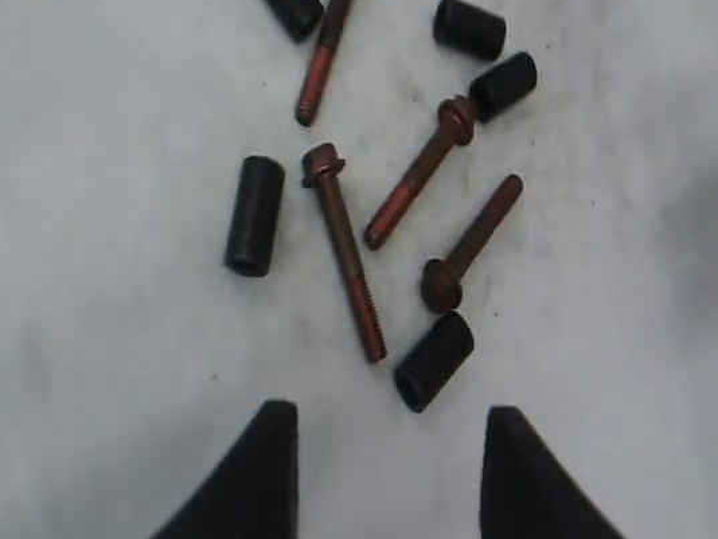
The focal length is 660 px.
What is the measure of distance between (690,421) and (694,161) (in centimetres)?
11.8

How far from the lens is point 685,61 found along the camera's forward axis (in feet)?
1.029

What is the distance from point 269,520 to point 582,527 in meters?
0.042

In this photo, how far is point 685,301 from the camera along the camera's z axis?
0.958 ft

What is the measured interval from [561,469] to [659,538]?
20.8cm

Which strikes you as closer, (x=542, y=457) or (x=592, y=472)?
(x=542, y=457)

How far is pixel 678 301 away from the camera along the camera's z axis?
0.952ft

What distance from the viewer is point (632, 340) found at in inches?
10.91

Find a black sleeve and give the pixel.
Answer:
(434, 360)

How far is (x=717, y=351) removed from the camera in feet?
0.969

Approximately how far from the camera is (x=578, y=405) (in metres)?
0.262

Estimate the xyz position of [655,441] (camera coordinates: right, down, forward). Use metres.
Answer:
(0.123, 0.071, 0.274)

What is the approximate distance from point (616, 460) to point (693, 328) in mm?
73

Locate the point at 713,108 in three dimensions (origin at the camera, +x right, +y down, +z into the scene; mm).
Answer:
(171, -78, 315)

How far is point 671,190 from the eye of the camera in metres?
0.295

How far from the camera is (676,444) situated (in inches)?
10.96

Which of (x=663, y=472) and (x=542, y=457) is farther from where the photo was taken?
(x=663, y=472)

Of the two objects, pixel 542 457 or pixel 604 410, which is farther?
pixel 604 410
